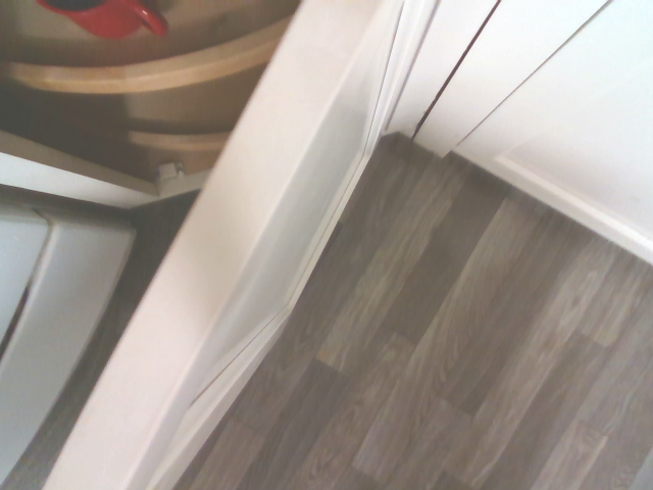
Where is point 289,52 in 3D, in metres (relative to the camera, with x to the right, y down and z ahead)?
(-0.010, -0.049, 0.164)

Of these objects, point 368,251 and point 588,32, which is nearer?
point 588,32

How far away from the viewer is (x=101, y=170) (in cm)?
66.6

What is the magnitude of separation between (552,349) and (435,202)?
0.916 feet

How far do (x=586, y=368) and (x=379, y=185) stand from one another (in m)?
0.410

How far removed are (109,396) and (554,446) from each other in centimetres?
90.3

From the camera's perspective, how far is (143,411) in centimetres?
15.9

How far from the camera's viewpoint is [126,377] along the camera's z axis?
6.27 inches

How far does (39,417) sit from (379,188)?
0.574 metres

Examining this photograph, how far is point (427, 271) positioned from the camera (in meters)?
0.933

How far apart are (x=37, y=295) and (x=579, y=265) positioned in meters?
0.731

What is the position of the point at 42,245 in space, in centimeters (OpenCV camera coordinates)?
(-29.6, 0.6, 64.6)

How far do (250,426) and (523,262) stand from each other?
0.480 metres

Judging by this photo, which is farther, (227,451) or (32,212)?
(227,451)

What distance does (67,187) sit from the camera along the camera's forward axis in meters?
0.632

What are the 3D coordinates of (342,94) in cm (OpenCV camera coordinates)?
(0.4, -4.1, 17.6)

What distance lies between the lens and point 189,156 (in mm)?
856

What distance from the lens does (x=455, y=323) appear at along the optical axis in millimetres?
931

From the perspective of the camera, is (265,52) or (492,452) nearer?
(265,52)

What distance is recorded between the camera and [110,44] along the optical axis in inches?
20.68

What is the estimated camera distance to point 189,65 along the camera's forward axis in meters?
0.502

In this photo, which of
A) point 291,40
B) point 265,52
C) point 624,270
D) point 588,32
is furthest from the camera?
point 624,270

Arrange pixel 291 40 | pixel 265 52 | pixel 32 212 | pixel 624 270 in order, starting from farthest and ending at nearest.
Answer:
pixel 624 270
pixel 32 212
pixel 265 52
pixel 291 40
